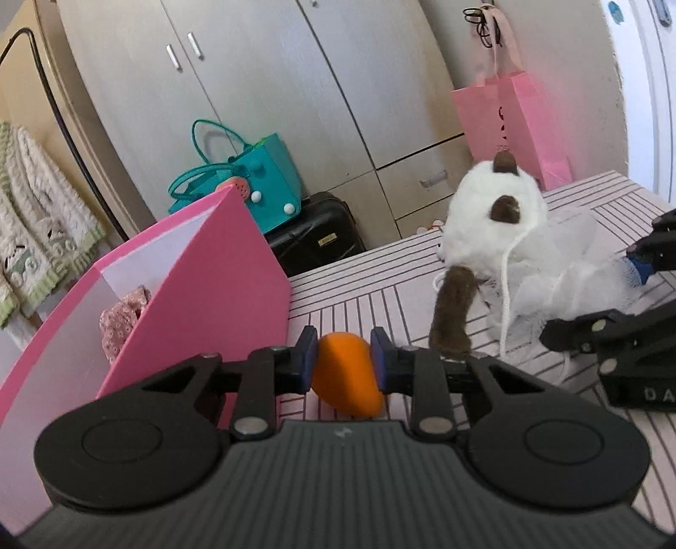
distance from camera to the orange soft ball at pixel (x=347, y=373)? 13.9 cm
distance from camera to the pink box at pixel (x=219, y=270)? 17.2 cm
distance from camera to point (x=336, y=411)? 16.5 cm
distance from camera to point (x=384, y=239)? 107.2 cm
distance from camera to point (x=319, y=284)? 28.1 cm
